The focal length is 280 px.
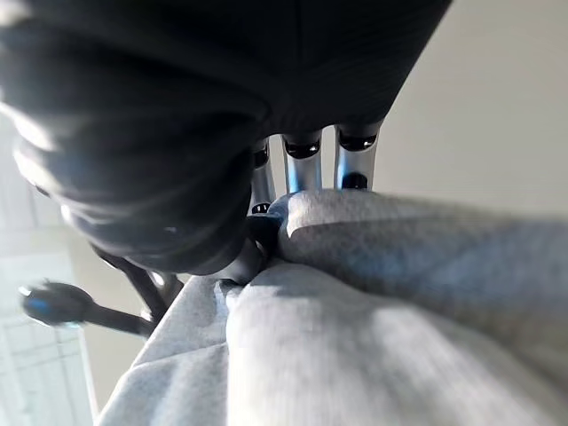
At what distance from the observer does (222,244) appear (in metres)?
0.078

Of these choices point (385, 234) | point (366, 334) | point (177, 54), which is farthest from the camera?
point (385, 234)

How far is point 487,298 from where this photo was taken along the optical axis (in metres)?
0.095

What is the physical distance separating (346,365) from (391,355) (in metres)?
0.011

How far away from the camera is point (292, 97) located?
0.071 metres

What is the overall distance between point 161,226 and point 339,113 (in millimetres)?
62

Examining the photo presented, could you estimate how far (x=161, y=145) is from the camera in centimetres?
5.2

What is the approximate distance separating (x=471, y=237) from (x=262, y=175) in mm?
92

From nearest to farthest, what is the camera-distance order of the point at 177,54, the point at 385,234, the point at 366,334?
the point at 177,54 < the point at 366,334 < the point at 385,234

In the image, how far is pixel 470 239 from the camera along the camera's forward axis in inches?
4.03

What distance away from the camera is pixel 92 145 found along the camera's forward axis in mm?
50

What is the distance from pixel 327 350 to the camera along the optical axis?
6.8 cm

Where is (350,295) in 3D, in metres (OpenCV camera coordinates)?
(0.024, 0.021, 0.085)

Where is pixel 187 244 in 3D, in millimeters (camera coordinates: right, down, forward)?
(-21, 5, 70)

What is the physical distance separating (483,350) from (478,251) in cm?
5.2

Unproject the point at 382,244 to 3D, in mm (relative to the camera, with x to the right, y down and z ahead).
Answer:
(39, 6, 97)

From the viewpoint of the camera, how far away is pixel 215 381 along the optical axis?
3.07 inches

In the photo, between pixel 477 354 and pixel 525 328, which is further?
pixel 525 328

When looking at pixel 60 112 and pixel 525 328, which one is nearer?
pixel 60 112

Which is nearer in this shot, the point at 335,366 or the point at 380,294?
the point at 335,366

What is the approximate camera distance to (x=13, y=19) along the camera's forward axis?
0.036 meters

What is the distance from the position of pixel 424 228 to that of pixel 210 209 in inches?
3.10
